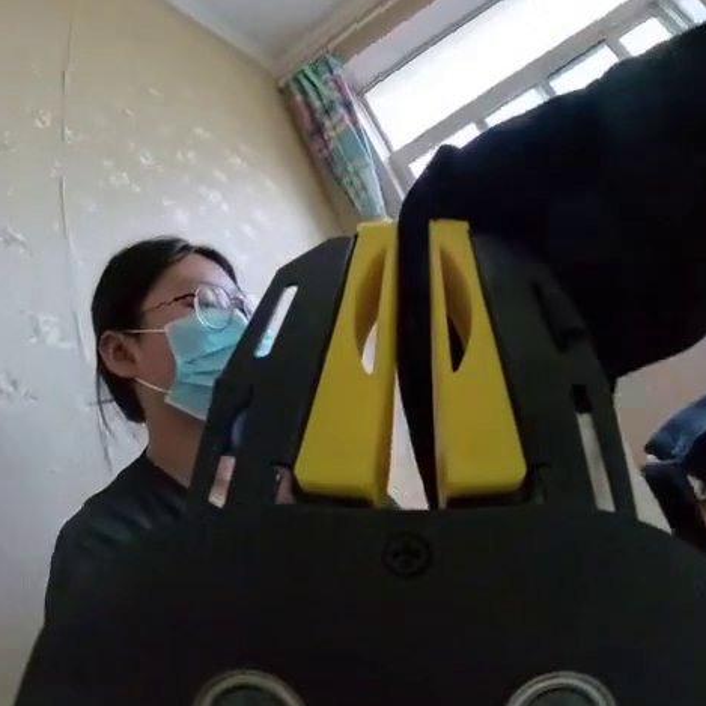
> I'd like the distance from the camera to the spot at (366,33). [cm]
169.7 cm
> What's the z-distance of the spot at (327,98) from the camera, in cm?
174.2 cm
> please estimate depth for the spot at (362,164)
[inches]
68.8 in
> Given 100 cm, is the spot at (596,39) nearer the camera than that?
no
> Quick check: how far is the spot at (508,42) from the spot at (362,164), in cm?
103.5 cm
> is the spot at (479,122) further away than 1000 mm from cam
yes
